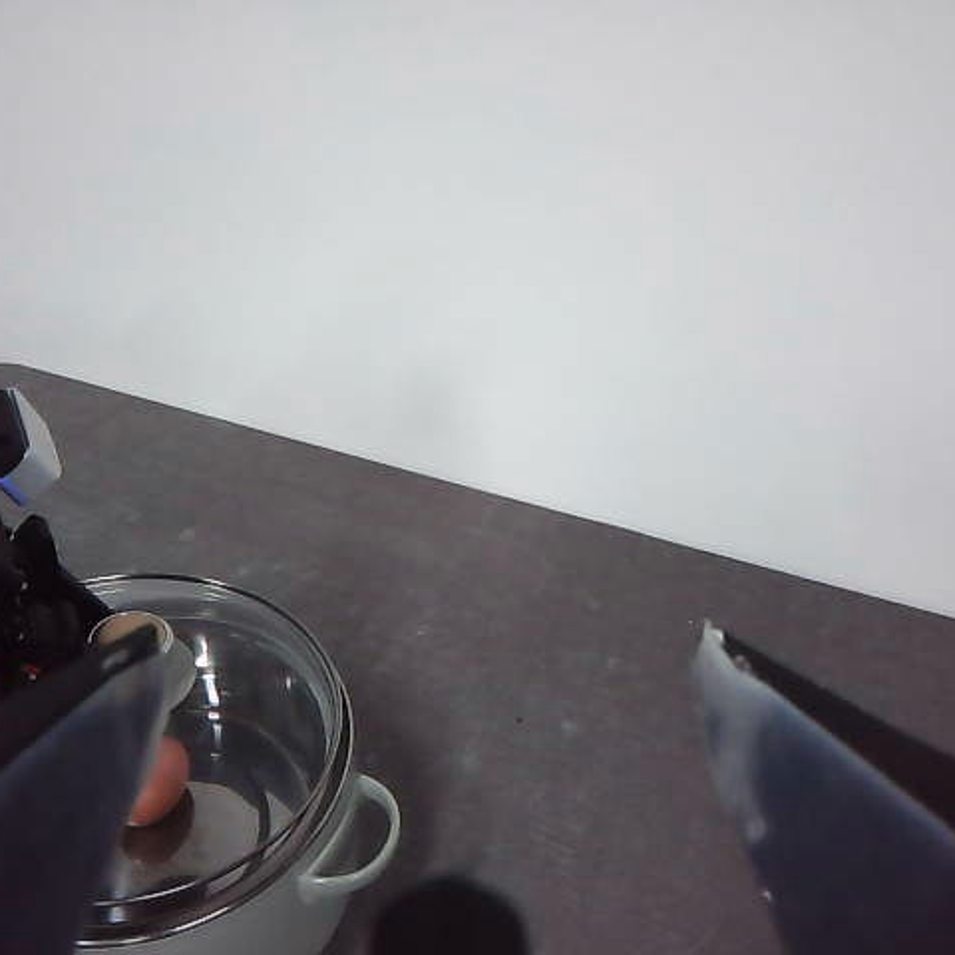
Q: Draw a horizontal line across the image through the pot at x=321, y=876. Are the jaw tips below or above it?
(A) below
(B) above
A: (B) above
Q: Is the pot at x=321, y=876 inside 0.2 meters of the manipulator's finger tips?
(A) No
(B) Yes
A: (A) No
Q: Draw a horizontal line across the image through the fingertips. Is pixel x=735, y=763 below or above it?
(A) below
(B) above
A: (A) below
